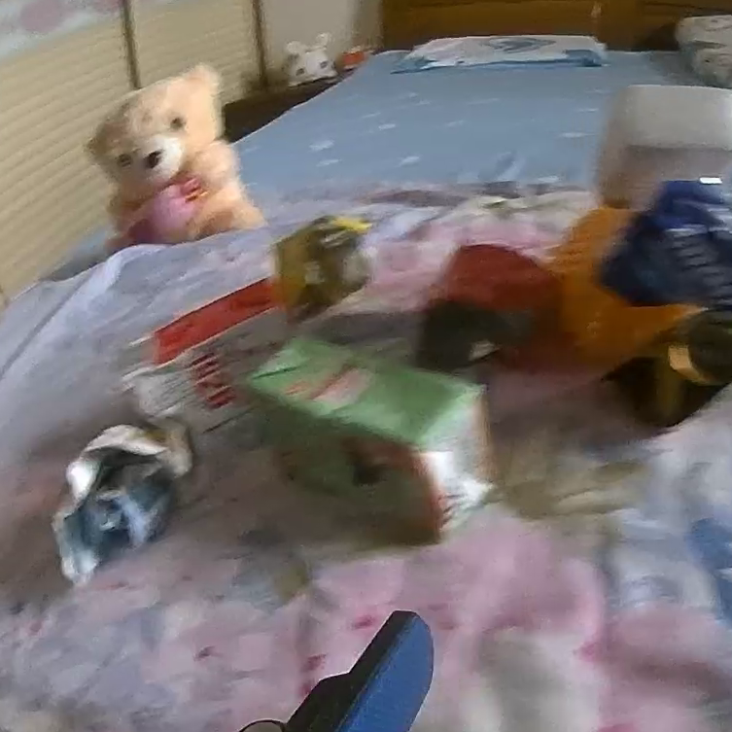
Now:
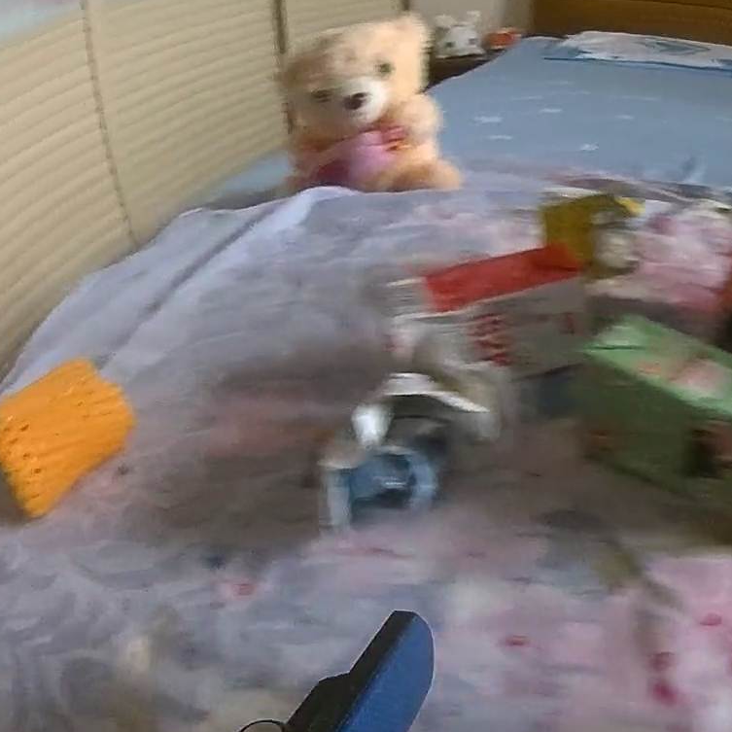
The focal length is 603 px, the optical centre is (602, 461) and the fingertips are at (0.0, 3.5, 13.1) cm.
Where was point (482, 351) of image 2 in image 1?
[204, 392]
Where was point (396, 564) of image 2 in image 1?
[130, 594]
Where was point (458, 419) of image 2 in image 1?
[158, 460]
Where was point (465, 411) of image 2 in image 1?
[156, 453]
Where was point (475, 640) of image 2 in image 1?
[178, 653]
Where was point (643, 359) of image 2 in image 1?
[294, 380]
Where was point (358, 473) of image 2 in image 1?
[85, 521]
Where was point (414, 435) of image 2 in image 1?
[141, 479]
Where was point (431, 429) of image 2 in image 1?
[154, 471]
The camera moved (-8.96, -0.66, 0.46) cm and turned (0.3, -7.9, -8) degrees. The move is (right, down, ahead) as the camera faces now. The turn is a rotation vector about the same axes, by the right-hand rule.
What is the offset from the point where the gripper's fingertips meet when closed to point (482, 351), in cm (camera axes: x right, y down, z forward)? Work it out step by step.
Same point in image 1: (204, 392)
Lens distortion: too large to triangulate
Depth ≈ 24.6 cm
Right of the camera ≈ -5.0 cm
Down from the camera ≈ -4.6 cm
From the fingertips = (right, down, depth) − fingertips = (-5.0, -4.6, 24.6) − (0.0, 3.5, 13.1) = (-5.0, -8.1, 11.5) cm
Is that point where the fingertips would close? no
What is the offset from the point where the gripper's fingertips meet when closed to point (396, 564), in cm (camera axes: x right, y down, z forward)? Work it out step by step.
Same point in image 1: (130, 594)
Lens distortion: too large to triangulate
Depth ≈ 18.9 cm
Right of the camera ≈ -6.8 cm
Down from the camera ≈ 3.4 cm
From the fingertips = (right, down, depth) − fingertips = (-6.8, 3.4, 18.9) − (0.0, 3.5, 13.1) = (-6.8, -0.1, 5.8) cm
Is that point where the fingertips would close? no
